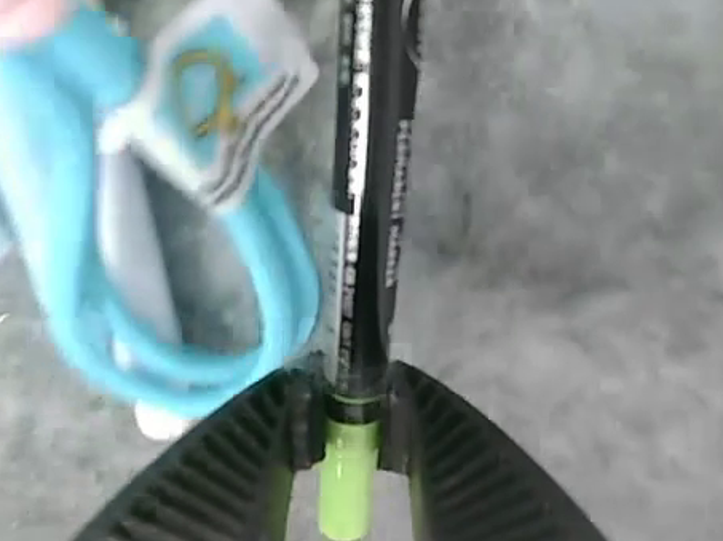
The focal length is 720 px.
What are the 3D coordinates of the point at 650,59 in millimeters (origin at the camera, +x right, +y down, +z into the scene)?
(47, -34, 115)

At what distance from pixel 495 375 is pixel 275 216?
0.056m

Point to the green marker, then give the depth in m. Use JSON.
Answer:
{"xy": [379, 123], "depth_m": 0.095}

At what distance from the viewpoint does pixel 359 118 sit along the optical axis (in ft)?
0.311

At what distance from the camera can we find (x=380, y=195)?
3.96 inches

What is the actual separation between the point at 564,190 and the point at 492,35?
30 mm

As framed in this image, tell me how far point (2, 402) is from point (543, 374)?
11.8cm

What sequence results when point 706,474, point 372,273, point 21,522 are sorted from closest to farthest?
point 372,273
point 706,474
point 21,522

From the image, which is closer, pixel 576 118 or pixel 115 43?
pixel 115 43

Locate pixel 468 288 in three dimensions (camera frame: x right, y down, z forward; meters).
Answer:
(0.021, 0.003, 0.138)

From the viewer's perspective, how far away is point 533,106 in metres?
0.120

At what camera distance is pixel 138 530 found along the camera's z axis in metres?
0.090

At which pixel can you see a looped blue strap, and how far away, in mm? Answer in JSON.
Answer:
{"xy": [260, 284], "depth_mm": 131}

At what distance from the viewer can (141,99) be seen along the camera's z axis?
0.302 ft

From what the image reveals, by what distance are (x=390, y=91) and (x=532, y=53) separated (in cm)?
3.6

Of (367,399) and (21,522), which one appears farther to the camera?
(21,522)

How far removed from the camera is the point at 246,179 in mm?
113

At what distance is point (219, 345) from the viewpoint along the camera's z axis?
0.151 meters

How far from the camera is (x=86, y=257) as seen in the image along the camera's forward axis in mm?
122
